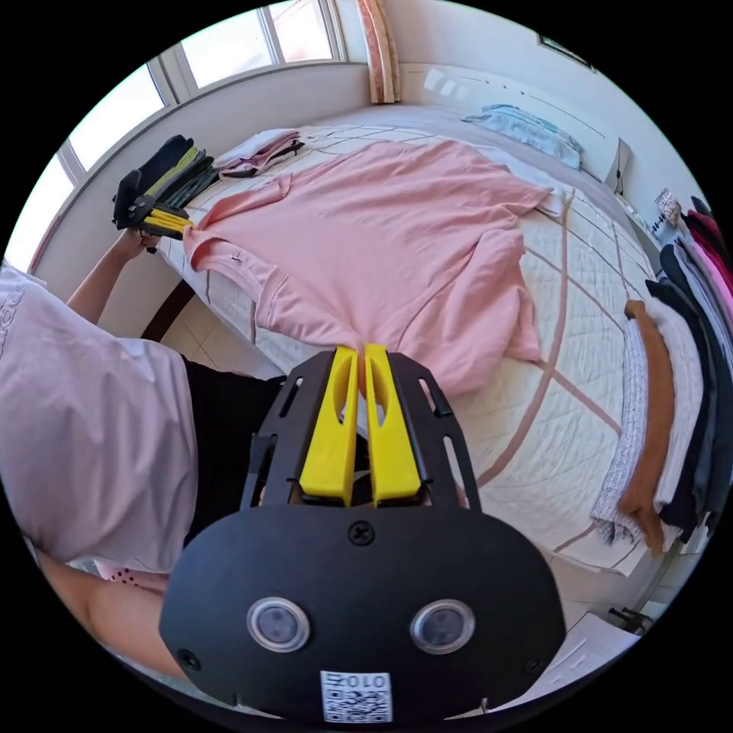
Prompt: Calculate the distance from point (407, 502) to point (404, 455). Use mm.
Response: Approximately 16mm.

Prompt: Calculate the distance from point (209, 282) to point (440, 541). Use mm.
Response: Approximately 559mm.

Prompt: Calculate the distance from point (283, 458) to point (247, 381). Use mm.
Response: Approximately 398mm.

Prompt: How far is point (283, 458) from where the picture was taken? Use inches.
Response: Approximately 2.6in.

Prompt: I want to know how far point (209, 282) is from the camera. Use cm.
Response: Approximately 37.8cm.

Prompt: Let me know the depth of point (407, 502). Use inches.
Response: Approximately 2.4in.

